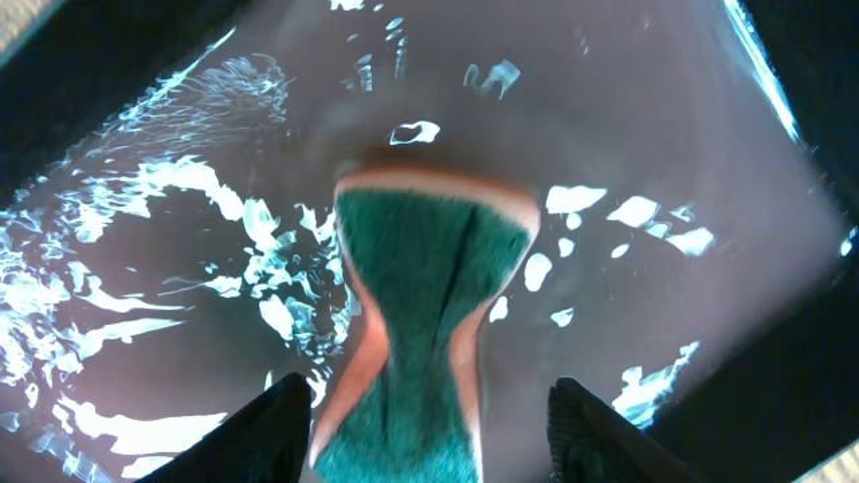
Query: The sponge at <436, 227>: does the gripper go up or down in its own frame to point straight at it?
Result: Up
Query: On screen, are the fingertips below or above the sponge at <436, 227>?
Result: Below
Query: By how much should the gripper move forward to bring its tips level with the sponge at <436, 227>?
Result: Around 1.8 cm
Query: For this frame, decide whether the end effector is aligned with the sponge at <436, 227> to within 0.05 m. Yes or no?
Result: Yes
